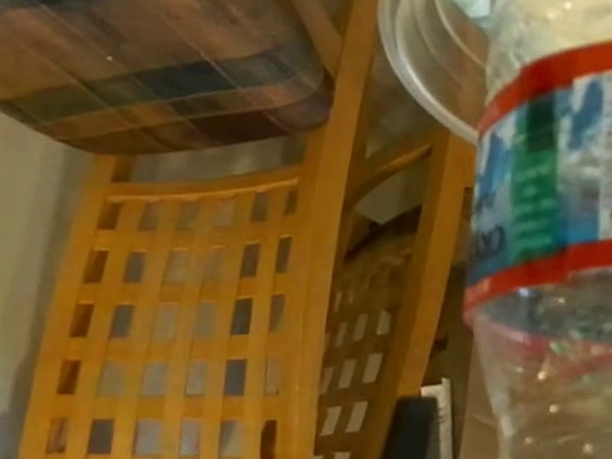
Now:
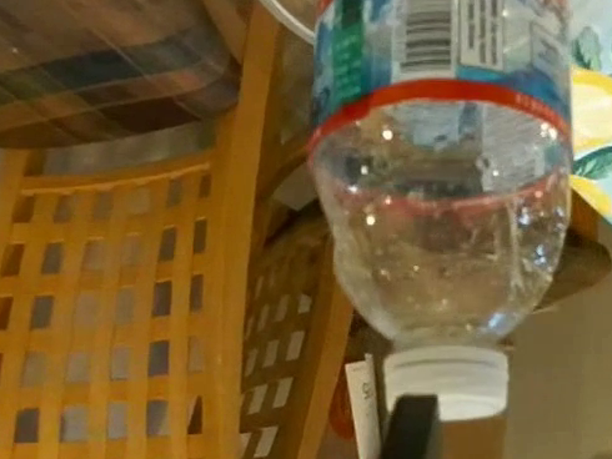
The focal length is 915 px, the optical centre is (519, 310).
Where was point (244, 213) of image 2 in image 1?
[329, 232]
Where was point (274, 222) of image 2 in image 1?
[355, 236]
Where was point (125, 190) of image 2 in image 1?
[210, 201]
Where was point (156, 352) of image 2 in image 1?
[233, 371]
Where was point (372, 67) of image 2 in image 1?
[570, 212]
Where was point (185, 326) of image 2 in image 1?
[263, 346]
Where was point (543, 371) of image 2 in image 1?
out of view
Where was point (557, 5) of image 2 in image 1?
out of view
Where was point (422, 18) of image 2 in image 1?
out of view
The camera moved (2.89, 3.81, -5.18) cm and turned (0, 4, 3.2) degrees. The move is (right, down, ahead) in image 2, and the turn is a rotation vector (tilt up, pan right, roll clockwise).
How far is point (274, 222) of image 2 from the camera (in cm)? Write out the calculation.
Match in image 1: (355, 236)
Lens distortion: small
Without the rotation = (355, 236) rotated by (0, -4, -3.2) degrees = (284, 246)
Disparity in y = 246 - 222 = 24 px
Pixels from centre = 246 - 310 = -64 px
Depth = (focal length × move down - pixels from centre × move ahead) / disparity = (915 × 3.81 - (-64) × (-5.18)) / 24 = (3486.15 - 331.52) / 24 = 3154.63 / 24 = 131.4 cm
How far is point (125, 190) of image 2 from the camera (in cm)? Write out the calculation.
Match in image 1: (210, 201)
Lens distortion: small
Without the rotation = (210, 201) rotated by (0, -4, -3.2) degrees = (131, 218)
Disparity in y = 218 - 190 = 28 px
Pixels from centre = 218 - 310 = -92 px
Depth = (focal length × move down - pixels from centre × move ahead) / disparity = (915 × 3.81 - (-92) × (-5.18)) / 28 = (3486.15 - 476.56) / 28 = 3009.59 / 28 = 107.5 cm
